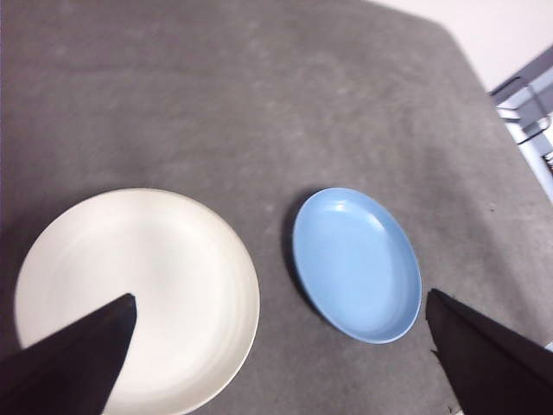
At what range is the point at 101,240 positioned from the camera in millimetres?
364

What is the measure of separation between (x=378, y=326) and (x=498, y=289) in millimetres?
309

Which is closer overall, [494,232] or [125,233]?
[125,233]

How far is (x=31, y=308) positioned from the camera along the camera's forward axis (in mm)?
300

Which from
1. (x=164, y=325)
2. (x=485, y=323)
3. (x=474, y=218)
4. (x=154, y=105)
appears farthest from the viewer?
(x=474, y=218)

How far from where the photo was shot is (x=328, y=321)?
436 mm

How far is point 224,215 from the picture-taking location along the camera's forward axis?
1.467 feet

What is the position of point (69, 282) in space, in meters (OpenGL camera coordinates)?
(-0.182, -0.064, -0.337)

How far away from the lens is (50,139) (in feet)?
1.26

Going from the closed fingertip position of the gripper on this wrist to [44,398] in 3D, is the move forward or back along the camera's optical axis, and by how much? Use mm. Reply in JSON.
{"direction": "back", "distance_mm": 41}

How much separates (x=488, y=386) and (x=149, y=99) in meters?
0.46

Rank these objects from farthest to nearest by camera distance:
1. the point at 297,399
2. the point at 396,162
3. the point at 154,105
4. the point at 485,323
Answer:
the point at 396,162, the point at 154,105, the point at 297,399, the point at 485,323

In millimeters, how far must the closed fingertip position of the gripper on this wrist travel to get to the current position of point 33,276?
272

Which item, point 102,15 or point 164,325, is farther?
point 102,15

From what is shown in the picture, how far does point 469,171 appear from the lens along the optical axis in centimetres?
79.2

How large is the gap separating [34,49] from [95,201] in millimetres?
196

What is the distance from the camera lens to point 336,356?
1.451ft

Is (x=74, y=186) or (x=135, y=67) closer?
(x=74, y=186)

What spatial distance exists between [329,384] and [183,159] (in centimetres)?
29.7

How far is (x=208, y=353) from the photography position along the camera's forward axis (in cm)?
36.7

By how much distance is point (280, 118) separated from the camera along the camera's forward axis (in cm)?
57.0

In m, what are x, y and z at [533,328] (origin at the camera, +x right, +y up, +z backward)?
(0.425, -0.206, -0.668)

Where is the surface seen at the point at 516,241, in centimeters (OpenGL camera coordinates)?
(45.3, -6.6, -76.6)

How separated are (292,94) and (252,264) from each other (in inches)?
12.24

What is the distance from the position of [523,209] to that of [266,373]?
713mm

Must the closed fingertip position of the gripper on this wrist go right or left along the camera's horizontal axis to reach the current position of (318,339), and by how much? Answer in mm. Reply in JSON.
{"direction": "right", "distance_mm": 39}

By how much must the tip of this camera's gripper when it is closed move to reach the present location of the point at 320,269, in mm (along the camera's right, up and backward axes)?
(45, -45, -351)
